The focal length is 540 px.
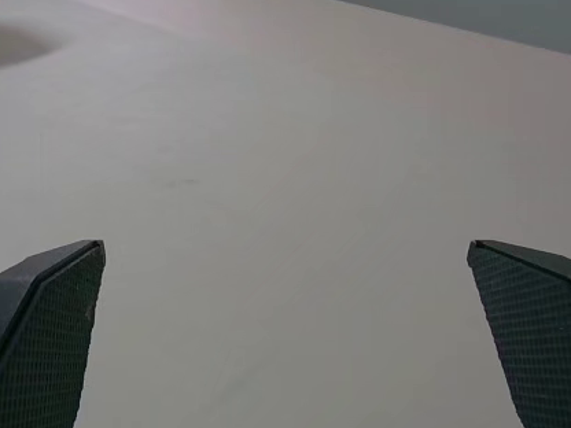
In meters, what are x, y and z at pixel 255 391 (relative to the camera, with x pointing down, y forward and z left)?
(0.071, 0.218, 0.012)

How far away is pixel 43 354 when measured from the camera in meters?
0.070

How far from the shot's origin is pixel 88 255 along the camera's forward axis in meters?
0.091

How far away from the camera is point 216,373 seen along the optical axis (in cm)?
22.3

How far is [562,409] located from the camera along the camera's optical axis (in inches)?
3.15

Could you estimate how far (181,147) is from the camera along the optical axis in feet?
1.212

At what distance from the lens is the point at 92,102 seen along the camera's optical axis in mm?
421

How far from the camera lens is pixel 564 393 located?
79mm

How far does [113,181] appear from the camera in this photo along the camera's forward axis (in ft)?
1.097

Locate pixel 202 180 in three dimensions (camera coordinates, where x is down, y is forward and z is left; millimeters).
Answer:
(-21, 339, 53)

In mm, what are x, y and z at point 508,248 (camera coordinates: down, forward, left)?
(6, 97, -38)

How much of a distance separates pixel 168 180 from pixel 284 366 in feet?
0.516

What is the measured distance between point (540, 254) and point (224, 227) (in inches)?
8.91

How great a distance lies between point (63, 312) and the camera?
0.079 m
